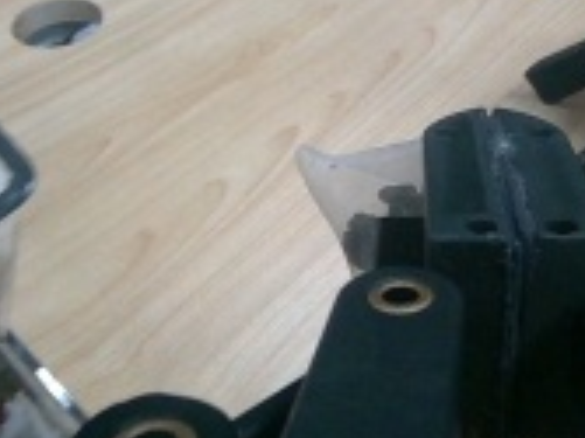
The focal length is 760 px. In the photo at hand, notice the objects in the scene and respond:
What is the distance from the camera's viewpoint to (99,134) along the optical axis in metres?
0.398

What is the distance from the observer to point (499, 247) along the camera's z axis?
79 mm

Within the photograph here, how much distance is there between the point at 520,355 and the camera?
0.270ft

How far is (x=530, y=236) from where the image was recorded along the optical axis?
0.079 meters

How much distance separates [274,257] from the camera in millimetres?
341

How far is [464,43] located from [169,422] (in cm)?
40.3

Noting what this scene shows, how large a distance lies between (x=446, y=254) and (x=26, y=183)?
5.2 centimetres

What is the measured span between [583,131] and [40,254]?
0.881 feet

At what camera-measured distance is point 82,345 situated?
32.1 cm

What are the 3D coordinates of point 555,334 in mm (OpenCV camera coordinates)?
(29, 13, 81)

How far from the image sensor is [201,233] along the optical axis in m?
0.353

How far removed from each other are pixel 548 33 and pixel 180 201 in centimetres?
24.0

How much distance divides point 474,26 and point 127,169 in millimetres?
217

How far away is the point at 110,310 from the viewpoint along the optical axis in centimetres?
33.0

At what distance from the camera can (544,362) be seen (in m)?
0.082

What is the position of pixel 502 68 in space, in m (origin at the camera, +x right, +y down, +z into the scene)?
(0.120, -0.086, 0.417)

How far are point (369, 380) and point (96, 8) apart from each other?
44.8 centimetres

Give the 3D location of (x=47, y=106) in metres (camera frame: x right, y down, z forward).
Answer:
(-0.124, -0.059, 0.413)
